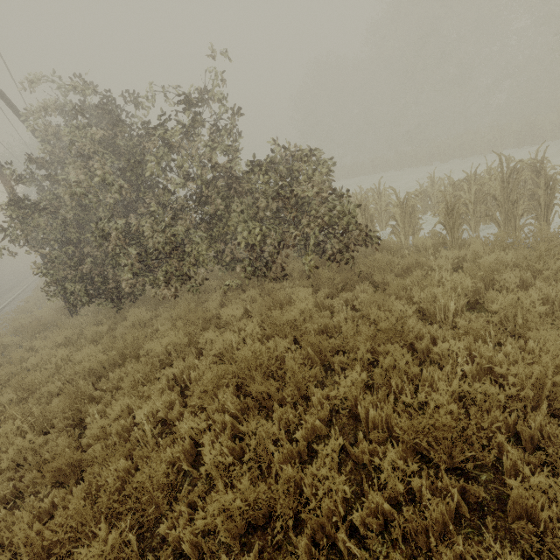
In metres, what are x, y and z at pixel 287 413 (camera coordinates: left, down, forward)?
(-0.10, 1.75, 3.67)

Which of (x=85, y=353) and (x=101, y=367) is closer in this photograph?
(x=101, y=367)

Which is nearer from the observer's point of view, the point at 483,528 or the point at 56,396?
the point at 483,528

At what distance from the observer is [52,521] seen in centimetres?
315

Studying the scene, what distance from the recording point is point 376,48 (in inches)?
1179

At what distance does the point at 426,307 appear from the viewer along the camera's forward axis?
473 centimetres

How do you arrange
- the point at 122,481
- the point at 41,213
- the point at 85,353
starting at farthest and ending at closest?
the point at 41,213 > the point at 85,353 > the point at 122,481

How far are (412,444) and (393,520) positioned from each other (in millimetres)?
634

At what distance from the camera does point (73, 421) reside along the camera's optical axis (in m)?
5.00

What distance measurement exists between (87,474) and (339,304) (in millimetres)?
4790

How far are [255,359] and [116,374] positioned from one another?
10.2 ft

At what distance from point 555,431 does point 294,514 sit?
2.52m

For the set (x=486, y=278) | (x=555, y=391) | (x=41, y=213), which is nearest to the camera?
(x=555, y=391)

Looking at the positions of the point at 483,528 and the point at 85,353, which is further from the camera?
the point at 85,353

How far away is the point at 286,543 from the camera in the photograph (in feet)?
7.86

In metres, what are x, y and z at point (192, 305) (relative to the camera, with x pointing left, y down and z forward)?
(2.09, 0.62, 6.72)

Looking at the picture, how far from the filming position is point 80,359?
21.0ft

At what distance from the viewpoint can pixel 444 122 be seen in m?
29.6

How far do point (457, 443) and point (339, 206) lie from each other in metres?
4.74

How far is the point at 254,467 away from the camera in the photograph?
3127 mm

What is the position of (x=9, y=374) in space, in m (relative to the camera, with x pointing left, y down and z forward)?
(6.72, 2.33, 6.95)

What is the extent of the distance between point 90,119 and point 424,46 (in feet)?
87.7

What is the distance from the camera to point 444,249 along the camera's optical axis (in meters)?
6.78
